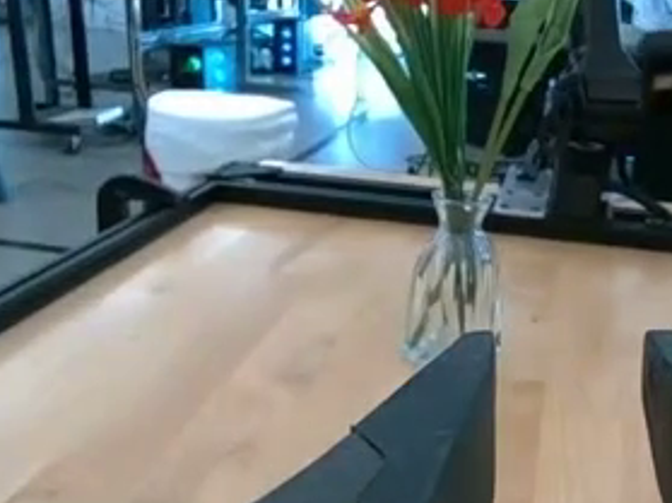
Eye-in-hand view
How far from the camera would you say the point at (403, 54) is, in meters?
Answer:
0.425 m from the camera.
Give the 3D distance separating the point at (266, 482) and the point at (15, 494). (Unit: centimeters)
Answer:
Looks like 11.3 cm.
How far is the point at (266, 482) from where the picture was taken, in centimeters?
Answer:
Close to 40.1 cm.
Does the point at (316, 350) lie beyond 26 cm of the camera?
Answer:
Yes.
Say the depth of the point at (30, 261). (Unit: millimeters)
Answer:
Roughly 3158 mm.
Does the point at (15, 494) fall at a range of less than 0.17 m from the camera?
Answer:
No.
